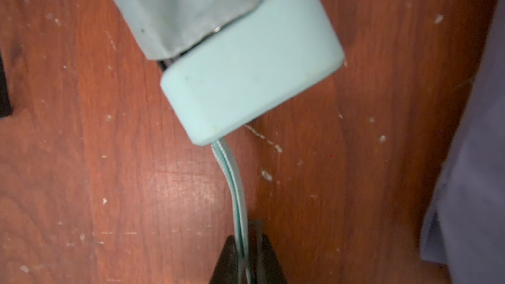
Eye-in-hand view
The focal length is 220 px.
### How far is the lilac sleeve at pixel [504, 135] displaced sideways from the gripper fingers, in mm?
68 mm to the right to line up with the lilac sleeve at pixel [504, 135].

### Checking: how far is the lilac sleeve at pixel [504, 135] from my camera right now, in mm?
It's 59 mm away.

### Which way should you move, and how far in each direction, so you point directly at the mint umbrella at pixel [244, 74], in mm?
It needs 3 mm to the left and 72 mm up.

